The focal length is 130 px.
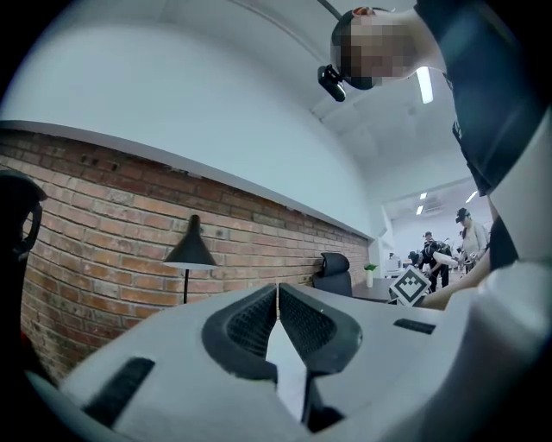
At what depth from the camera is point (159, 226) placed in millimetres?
416

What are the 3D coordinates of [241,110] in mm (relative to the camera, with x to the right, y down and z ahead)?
(-197, -647, 621)

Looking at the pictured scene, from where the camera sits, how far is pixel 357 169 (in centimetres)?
221.8

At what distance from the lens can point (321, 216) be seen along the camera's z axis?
97.6 cm

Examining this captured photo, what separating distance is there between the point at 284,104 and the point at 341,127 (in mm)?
1473

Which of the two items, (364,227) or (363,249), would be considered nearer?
(364,227)

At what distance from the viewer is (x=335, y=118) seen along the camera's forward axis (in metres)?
1.68

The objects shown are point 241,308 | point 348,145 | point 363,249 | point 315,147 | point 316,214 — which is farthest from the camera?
point 348,145

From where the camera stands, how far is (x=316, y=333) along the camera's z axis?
0.201 feet

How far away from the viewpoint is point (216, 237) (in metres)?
0.56

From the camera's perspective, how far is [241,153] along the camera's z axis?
1.854 ft

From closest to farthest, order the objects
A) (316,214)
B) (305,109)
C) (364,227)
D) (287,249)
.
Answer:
1. (287,249)
2. (316,214)
3. (305,109)
4. (364,227)

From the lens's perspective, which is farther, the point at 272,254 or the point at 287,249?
the point at 287,249

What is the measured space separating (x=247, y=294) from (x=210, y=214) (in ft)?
1.82

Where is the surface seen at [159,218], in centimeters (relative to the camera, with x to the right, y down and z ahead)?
(-46.0, -0.7, 42.0)

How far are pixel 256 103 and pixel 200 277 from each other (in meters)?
1.10

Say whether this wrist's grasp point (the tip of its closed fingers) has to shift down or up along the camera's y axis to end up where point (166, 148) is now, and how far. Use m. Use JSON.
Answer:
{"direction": "up", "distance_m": 0.319}

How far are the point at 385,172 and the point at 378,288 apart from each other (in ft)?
7.89

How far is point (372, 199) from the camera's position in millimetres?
2306

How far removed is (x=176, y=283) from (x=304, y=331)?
1.827 feet

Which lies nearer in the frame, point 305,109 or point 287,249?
point 287,249

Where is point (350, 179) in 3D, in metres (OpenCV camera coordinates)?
(1.072, -0.580, 1.664)

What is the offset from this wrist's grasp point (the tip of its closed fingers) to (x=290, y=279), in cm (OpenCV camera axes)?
(8.6, 31.9, 67.2)

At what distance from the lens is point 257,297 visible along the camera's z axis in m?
0.08

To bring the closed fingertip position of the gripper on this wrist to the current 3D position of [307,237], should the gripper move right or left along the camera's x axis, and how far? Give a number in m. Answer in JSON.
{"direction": "right", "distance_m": 0.238}

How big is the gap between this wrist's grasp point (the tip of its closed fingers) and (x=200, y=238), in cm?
33.8

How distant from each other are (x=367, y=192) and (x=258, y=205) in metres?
2.70
